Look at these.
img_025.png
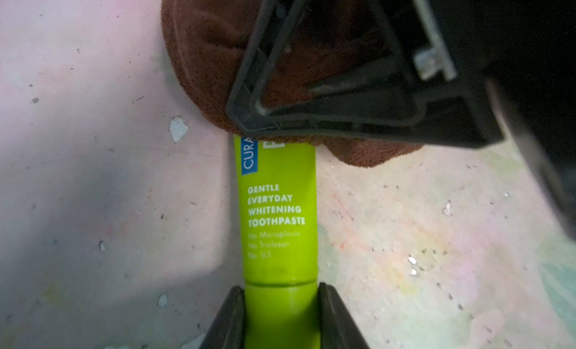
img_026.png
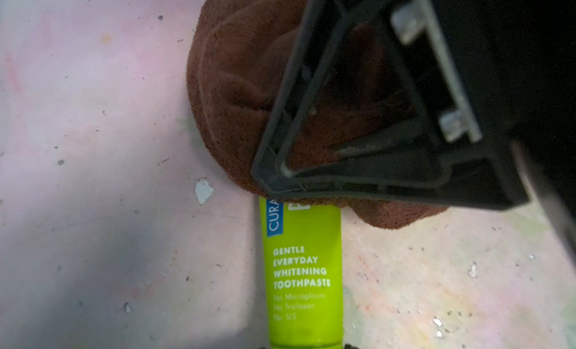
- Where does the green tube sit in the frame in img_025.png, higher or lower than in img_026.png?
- Higher.
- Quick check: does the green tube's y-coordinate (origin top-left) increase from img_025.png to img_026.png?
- Yes.
